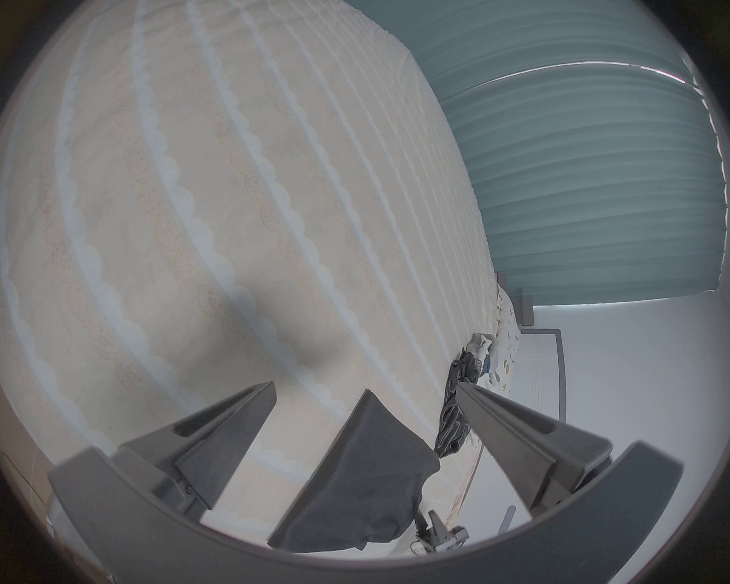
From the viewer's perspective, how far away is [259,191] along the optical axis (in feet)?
0.470

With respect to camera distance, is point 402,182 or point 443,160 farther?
point 443,160

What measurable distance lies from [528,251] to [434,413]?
1472 millimetres

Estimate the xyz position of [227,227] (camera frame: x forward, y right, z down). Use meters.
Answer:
(0.125, -0.102, -0.048)

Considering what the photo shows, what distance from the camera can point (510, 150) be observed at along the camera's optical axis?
879 mm

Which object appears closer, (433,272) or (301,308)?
(301,308)

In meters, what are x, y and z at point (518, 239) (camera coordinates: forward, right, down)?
(1.185, 1.130, -0.385)

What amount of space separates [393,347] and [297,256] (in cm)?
17.6

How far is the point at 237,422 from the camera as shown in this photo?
61 millimetres

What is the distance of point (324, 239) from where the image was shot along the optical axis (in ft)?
0.629

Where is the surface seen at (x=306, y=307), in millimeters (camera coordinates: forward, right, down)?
(174, -51, 13)

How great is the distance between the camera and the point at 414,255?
12.82 inches

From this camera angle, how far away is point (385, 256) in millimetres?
265

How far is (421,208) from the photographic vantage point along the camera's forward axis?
0.362 m

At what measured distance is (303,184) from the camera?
0.175 m

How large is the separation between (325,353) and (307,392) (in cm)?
4.1

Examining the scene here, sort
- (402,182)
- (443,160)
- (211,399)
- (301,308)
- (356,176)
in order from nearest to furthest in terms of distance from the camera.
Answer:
(211,399) < (301,308) < (356,176) < (402,182) < (443,160)

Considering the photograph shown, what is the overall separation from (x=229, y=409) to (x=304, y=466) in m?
0.156

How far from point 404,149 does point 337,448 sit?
1.616 ft

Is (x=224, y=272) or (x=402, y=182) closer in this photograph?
(x=224, y=272)

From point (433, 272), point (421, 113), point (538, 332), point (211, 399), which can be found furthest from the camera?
point (538, 332)

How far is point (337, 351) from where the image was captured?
0.196 meters

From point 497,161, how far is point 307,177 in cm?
140.4
